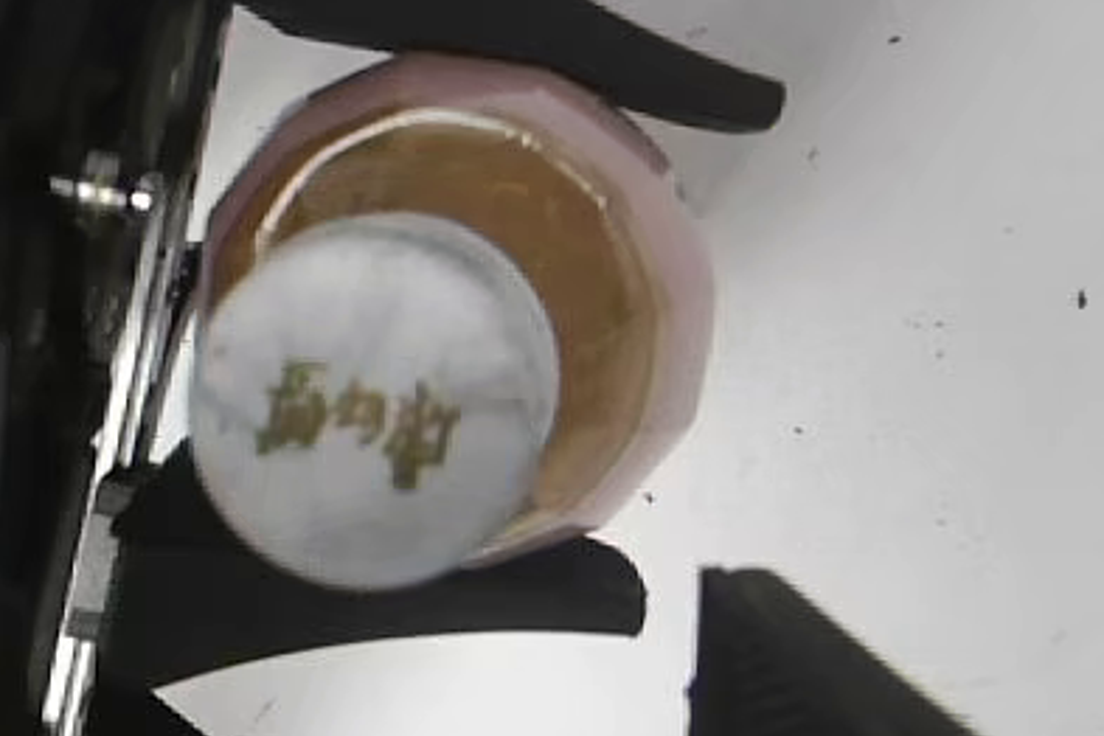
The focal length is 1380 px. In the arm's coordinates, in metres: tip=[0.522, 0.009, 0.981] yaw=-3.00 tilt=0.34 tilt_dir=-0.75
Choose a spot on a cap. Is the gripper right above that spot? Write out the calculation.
Cap: pixel (372, 405)
Spot straight below the gripper: (436, 546)
Gap right in the image ≈ 0.004 m
Gap up in the image ≈ 0.027 m
Image right, in the arm's axes = (cos(yaw), sin(yaw)) = (cos(-3.00), sin(-3.00)) = (-0.990, -0.141)
Image up, in the arm's axes = (-sin(yaw), cos(yaw)) = (0.141, -0.990)
Move = gap right × image right + gap up × image up = 0.004 × (-0.990, -0.141) + 0.027 × (0.141, -0.990) = (0.000, -0.027) m
Target = tip + move = (0.522, 0.009) + (0.000, -0.027) = (0.522, -0.018) m
Distance to move = √(0.000² + (-0.027)²) = 0.027 m
Lined up (within 0.02 m)? 0.027 ≥ 0.02, so no
